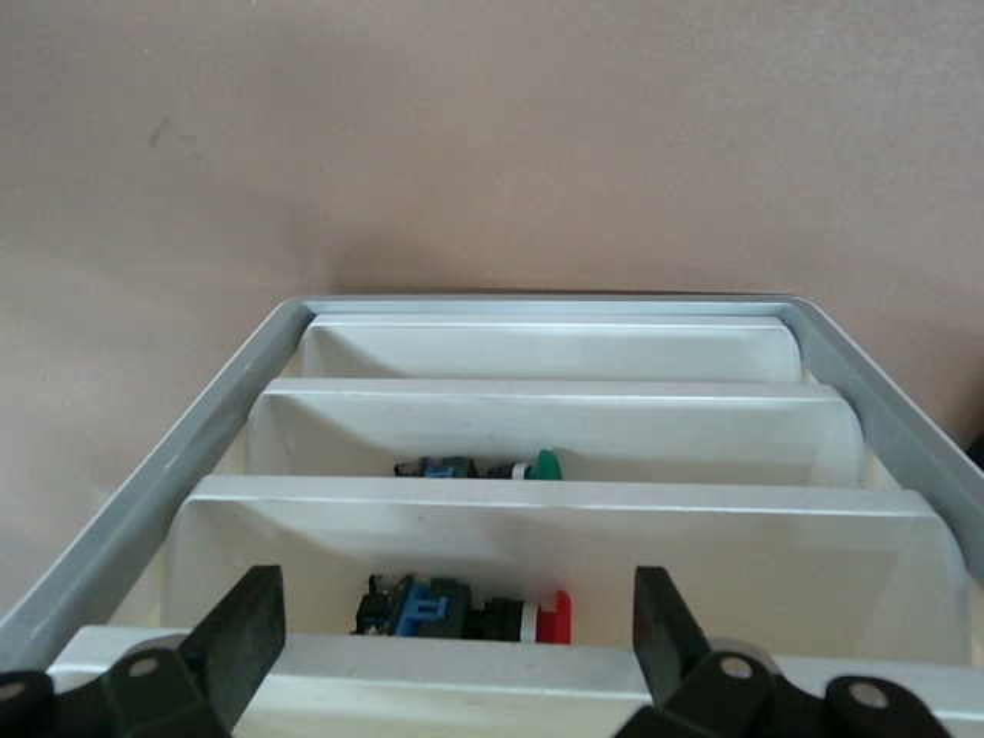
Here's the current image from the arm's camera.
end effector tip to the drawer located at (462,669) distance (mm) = 19
